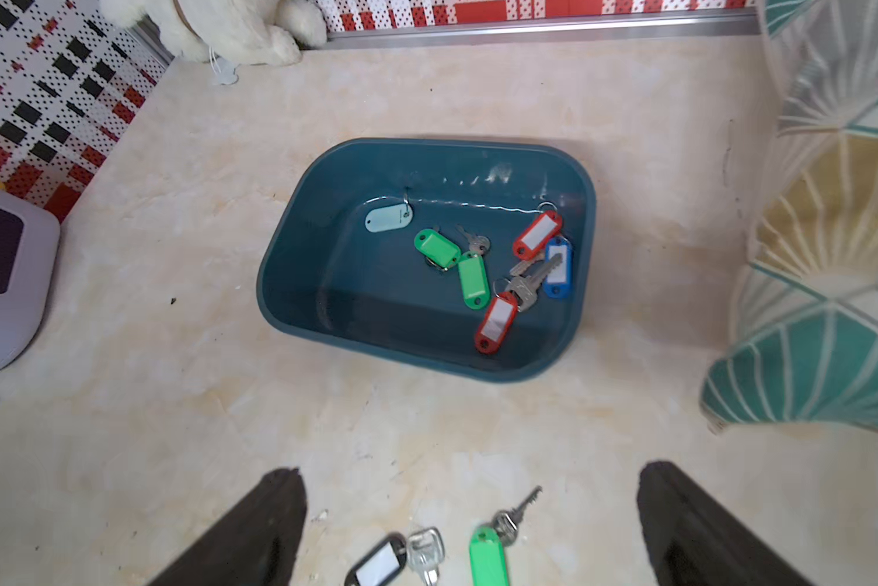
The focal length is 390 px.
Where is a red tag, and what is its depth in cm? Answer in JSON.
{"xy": [543, 229], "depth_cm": 32.8}
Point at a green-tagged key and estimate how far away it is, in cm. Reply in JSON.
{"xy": [473, 275], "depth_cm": 32.7}
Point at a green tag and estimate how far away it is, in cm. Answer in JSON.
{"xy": [485, 548], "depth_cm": 25.2}
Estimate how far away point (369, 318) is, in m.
0.342
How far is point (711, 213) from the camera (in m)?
0.308
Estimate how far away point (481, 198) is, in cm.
35.1
